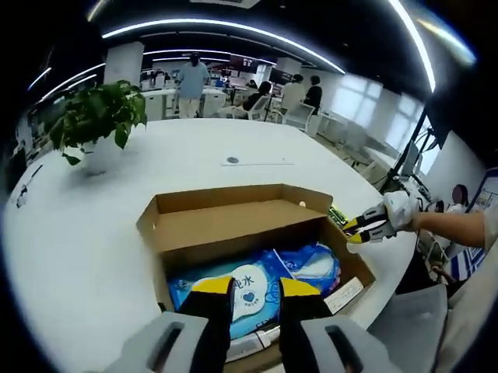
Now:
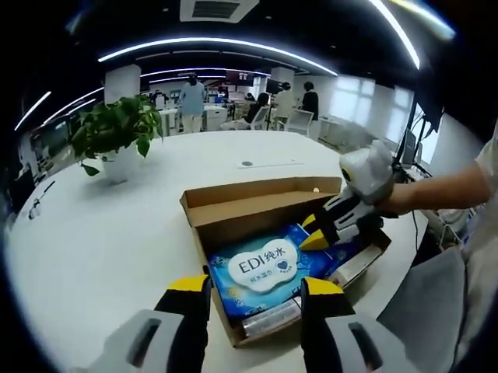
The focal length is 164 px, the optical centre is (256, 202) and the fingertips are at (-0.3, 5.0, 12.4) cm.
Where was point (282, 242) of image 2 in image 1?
[252, 270]
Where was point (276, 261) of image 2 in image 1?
[242, 291]
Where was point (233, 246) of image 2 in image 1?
[199, 269]
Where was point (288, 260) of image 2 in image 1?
[255, 292]
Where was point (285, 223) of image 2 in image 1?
[259, 246]
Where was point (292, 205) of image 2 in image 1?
[267, 230]
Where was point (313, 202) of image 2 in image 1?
[294, 225]
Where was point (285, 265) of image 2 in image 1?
[252, 297]
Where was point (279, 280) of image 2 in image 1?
[243, 313]
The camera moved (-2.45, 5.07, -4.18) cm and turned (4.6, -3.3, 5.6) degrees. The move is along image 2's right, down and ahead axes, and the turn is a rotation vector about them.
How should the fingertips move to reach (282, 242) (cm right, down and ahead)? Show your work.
In image 1: (252, 270)
Lens distortion: small
Without the rotation = (252, 270) rotated by (-4.6, 3.3, -5.6) degrees = (269, 286)
Parallax in y = 286 − 242 = 44 px
Pixels from centre = 286 − 202 = 84 px
Depth = (focal length × move down − pixels from centre × move ahead) ÷ parallax = (164 × 5.07 − 84 × (-4.18)) ÷ 44 = (831.48 − (-351.12)) ÷ 44 = 1182.6 ÷ 44 = 26.9 cm
Right of the camera ≈ 4.2 cm
Down from the camera ≈ 6.7 cm
From the fingertips = (right, down, depth) − fingertips = (4.2, 6.7, 26.9) − (-0.3, 5.0, 12.4) = (4.5, 1.7, 14.5) cm
If I closed now, would that point be between the fingertips? no
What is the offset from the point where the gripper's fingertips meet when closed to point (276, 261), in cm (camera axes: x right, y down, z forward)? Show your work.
In image 1: (242, 291)
Lens distortion: too large to triangulate
Estimated depth ≈ 23.3 cm
Right of the camera ≈ 3.0 cm
Down from the camera ≈ 8.7 cm
From the fingertips = (right, down, depth) − fingertips = (3.0, 8.7, 23.3) − (-0.3, 5.0, 12.4) = (3.3, 3.7, 10.9) cm
If I closed now, would that point be between the fingertips? no
